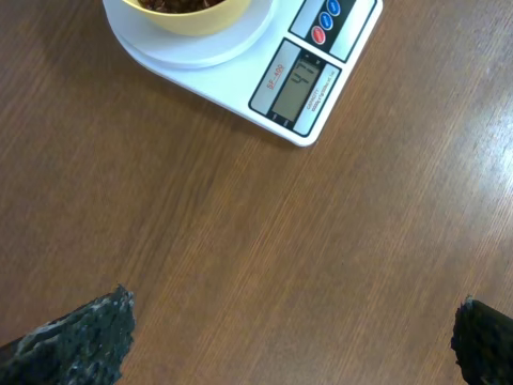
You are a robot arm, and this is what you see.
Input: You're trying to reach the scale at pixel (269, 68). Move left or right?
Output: left
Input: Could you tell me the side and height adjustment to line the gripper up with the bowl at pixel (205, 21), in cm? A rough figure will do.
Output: left: 6; up: 7
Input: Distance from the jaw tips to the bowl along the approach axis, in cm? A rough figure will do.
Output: 20
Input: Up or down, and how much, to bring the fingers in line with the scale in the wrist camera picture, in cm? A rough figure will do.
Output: up: 4
